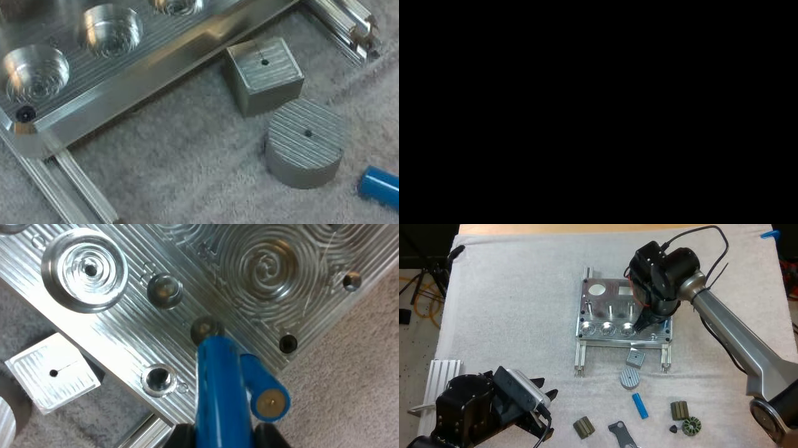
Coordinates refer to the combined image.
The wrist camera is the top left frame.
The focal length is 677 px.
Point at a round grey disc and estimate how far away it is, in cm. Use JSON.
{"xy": [306, 143], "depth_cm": 39.5}
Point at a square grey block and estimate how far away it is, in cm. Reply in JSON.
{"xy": [263, 73], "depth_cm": 41.8}
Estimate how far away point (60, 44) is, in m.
0.386
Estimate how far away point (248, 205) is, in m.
0.401
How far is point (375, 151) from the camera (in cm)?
42.5
